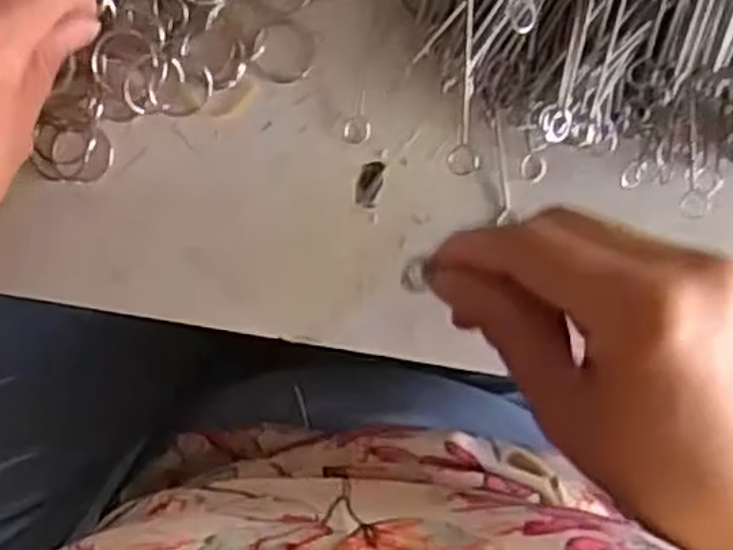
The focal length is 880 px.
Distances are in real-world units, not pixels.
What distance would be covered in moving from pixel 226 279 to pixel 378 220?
6.4 cm

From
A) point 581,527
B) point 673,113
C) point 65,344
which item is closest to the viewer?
point 581,527

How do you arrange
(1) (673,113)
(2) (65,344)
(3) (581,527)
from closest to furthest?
(3) (581,527)
(1) (673,113)
(2) (65,344)

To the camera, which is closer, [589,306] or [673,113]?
[589,306]

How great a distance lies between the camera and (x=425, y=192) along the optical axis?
350 millimetres

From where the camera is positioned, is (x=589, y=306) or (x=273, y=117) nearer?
(x=589, y=306)

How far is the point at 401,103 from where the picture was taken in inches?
13.50

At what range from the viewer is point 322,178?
1.133 ft

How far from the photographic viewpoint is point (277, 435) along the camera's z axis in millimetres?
383

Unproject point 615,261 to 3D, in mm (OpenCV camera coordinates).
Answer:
(66, -4, 250)

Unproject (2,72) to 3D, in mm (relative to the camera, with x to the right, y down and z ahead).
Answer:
(-110, -61, 251)

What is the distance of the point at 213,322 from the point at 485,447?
0.381 ft

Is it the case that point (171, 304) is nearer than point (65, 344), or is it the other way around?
point (171, 304)

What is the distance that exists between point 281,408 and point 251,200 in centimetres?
12.2

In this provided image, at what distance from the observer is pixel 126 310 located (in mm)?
348

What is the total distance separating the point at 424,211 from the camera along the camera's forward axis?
1.153ft

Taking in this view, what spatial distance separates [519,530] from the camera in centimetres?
24.2

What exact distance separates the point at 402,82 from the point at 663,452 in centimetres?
16.4

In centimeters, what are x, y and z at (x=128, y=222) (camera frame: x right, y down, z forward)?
(-9.5, -2.1, 34.0)

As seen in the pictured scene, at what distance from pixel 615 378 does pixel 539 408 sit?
2.9cm

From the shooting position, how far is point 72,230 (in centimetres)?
33.7

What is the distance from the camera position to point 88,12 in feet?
0.96

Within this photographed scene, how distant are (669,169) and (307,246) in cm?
13.6
